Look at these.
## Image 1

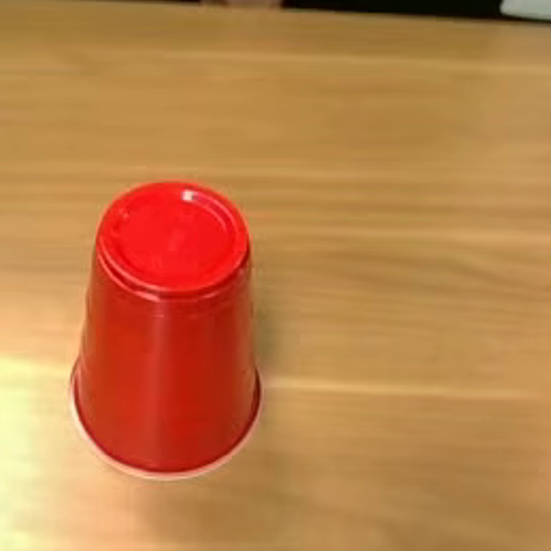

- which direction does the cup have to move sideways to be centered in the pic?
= right
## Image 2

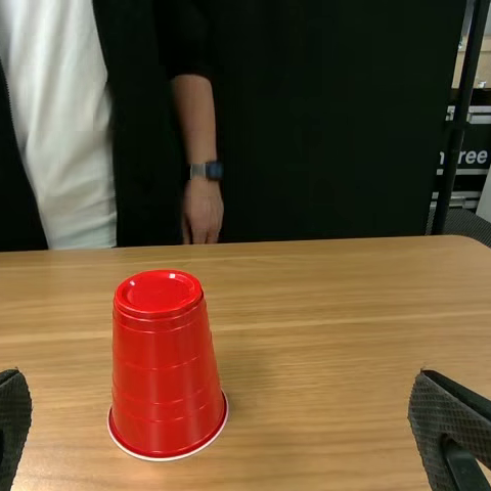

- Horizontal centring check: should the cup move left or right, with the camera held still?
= right
